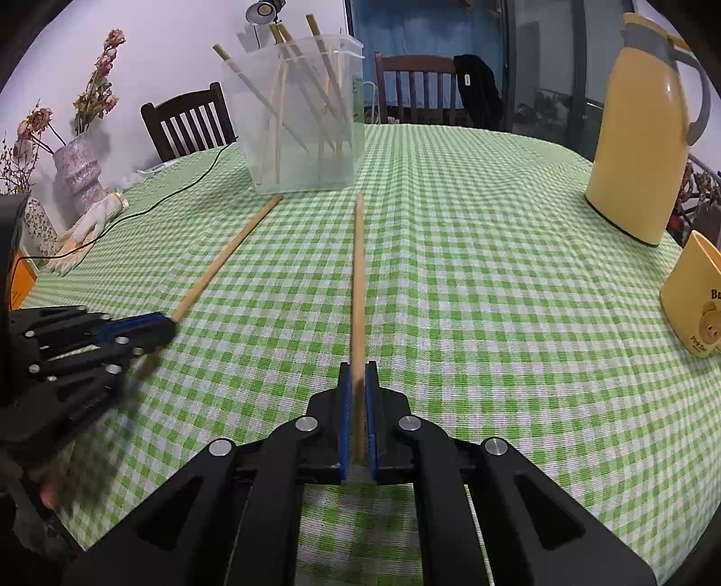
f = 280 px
Compared with point <381, 221>, is point <185, 321> closer to the camera? (Y/N) Y.
How far is point <190, 372> from where the picture was taken? From where the picture was taken, point <190, 372> is about 145 mm away.
Given 280 mm, is point <477, 246> nearer the camera than that? (Y/N) Y.
Measure the straight-line distance from point <190, 372> to point <148, 362>. Point <190, 372> and point <148, 362> sit about 43 mm from each other.
What's the depth of point <450, 253> in this frame? Point <450, 253> is at a depth of 201 mm.
Camera-to-point <560, 414> range? From where the picture was taken, point <560, 414> is about 107 mm away.
Give me the depth of point <148, 362>. From the viewpoint of this photo, point <148, 362> is 150 mm away.
